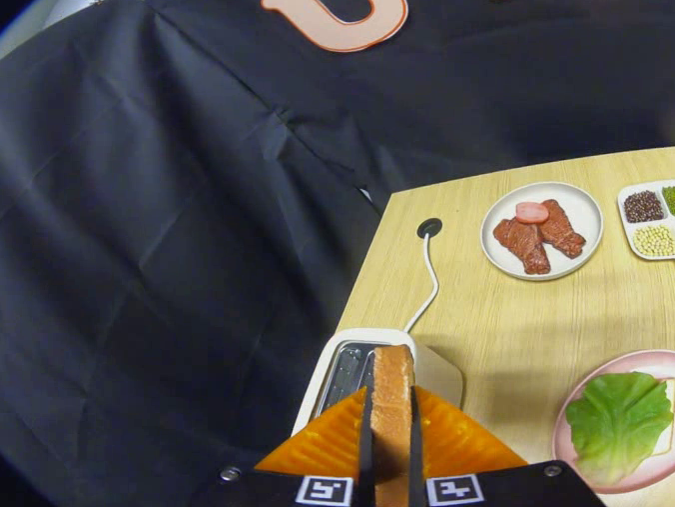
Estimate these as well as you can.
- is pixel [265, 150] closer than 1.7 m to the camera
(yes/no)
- Yes
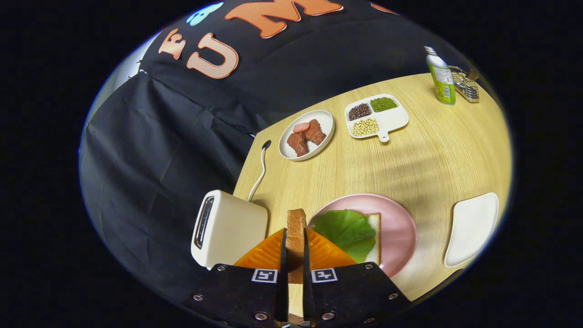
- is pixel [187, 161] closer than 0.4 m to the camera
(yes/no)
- No
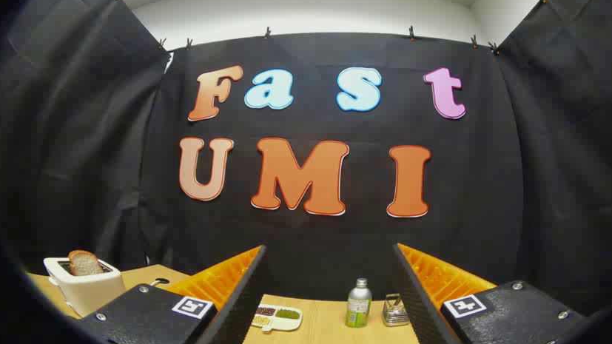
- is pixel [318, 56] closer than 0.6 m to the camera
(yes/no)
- No
